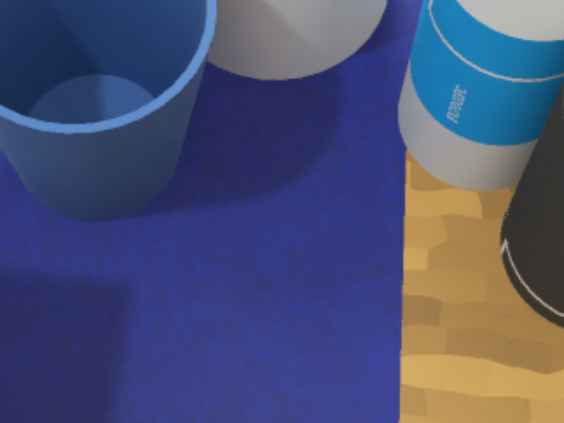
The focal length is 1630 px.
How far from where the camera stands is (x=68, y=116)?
59.8 cm

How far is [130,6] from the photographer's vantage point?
1.852ft

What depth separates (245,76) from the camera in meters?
0.612

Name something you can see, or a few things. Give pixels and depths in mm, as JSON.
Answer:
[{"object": "cup", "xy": [81, 44], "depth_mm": 588}]

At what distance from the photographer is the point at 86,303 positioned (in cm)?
57.5

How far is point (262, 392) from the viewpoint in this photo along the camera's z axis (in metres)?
0.566
